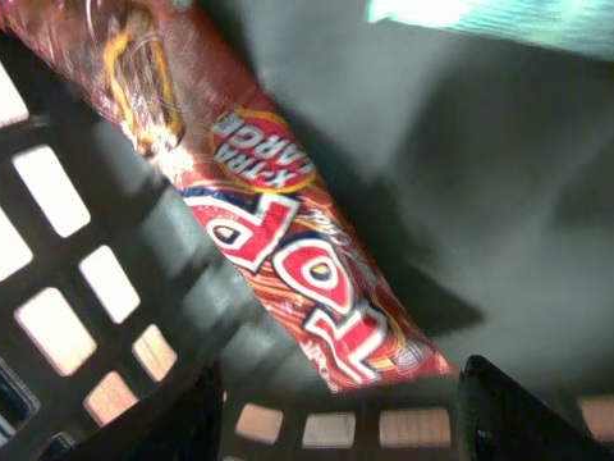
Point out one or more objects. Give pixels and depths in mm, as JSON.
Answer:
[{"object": "long red snack wrapper", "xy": [274, 218], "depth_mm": 125}]

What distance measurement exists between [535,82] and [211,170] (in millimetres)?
93

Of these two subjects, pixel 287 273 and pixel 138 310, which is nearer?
pixel 287 273

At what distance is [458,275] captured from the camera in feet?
0.472

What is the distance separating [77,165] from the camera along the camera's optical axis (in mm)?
138

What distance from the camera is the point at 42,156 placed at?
0.422 ft

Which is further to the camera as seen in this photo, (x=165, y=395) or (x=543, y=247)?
(x=543, y=247)

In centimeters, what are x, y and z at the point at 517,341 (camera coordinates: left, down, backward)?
(-7.9, 4.1, -14.9)

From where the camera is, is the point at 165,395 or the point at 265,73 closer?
the point at 165,395

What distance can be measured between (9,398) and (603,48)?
16.9cm

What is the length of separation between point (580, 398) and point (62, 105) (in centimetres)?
20.1

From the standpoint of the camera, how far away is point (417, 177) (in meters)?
0.131

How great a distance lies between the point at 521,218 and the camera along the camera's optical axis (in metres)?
0.128

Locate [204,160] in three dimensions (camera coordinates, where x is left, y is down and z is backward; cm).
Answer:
(2.8, -1.9, -11.8)

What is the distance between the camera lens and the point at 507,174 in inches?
4.85

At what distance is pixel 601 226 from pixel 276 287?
104mm

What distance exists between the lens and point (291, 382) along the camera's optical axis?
18.3 cm

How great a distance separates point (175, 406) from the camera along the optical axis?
0.243 feet
